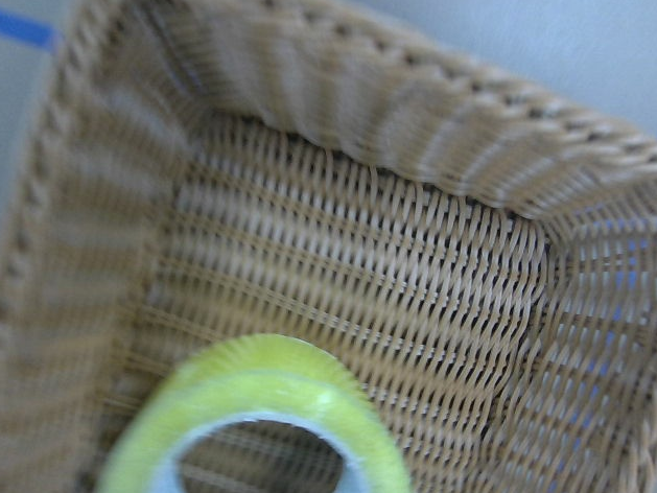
(1) Is the surface at column 97, row 454 farther from the camera than the surface at column 379, row 474, or is it the other way around?
Solution: the surface at column 97, row 454
(2) Looking at this photo, would you say the surface at column 338, row 263 is nearer to the camera than the surface at column 12, row 287? (yes/no)
Solution: no
(3) From where this photo was taken, how far away is the surface at column 256, row 41, in centimeters?
Solution: 16.1cm
(4) How far from the camera would you say the surface at column 141, row 314 is, in centimeters?
Solution: 21.2cm
(5) Camera distance of the surface at column 415, row 25, in centimeters?
Solution: 22.2cm
(6) Next, the distance between the surface at column 415, row 25 and the surface at column 256, row 41. I need it in centimeters.
Solution: 9.4cm
(7) The surface at column 12, row 287 to the surface at column 338, row 263, how far, in centimeters?
Solution: 12.5cm
